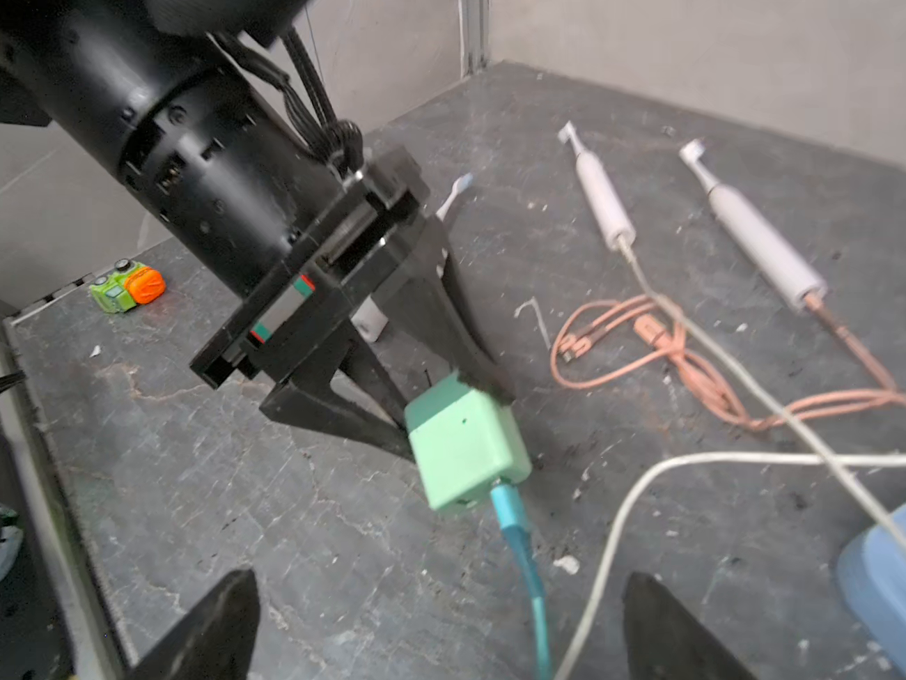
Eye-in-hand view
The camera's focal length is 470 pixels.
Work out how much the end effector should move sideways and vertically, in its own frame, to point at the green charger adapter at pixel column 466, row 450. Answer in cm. right by 0.7 cm and down by 3.4 cm
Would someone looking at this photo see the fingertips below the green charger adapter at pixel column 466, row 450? yes
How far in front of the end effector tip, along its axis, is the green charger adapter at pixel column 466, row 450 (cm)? 8.1 cm
